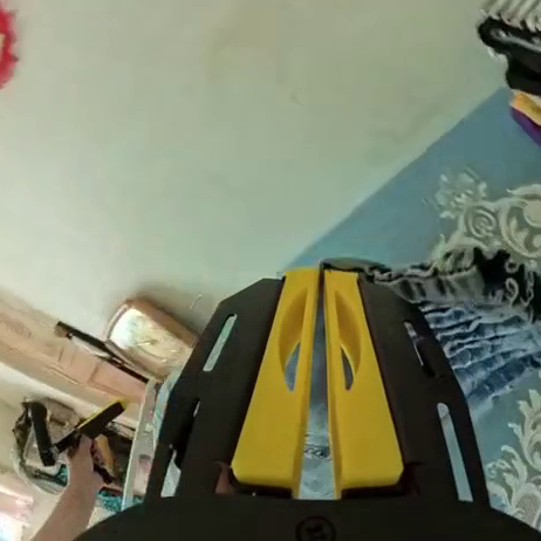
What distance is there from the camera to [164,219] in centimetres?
76.9

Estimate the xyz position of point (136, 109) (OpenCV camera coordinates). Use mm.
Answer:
(-272, -314, 585)

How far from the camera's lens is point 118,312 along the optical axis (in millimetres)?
985

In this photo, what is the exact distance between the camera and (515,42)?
21.6cm

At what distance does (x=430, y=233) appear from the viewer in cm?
45.6

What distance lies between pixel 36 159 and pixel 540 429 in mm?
1033

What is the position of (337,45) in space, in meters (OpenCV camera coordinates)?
(0.100, -0.378, 0.467)

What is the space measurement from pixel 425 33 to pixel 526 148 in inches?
10.10

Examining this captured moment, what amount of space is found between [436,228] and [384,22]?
0.35 meters

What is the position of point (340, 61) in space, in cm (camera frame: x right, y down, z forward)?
(10.8, -35.7, 48.6)

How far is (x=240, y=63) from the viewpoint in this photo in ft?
1.68

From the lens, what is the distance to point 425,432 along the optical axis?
61mm

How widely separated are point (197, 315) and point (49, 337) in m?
1.02

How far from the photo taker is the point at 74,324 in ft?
3.79

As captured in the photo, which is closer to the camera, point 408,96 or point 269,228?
point 408,96

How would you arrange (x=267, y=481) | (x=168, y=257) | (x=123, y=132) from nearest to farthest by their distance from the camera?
1. (x=267, y=481)
2. (x=123, y=132)
3. (x=168, y=257)

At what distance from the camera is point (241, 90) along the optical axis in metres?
0.55

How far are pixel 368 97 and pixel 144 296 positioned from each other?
81.9cm

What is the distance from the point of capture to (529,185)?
1.093 ft

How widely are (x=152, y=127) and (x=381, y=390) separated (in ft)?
2.22

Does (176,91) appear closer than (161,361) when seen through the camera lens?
Yes

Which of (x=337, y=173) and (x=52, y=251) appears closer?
(x=337, y=173)

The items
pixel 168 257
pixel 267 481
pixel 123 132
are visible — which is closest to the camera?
pixel 267 481
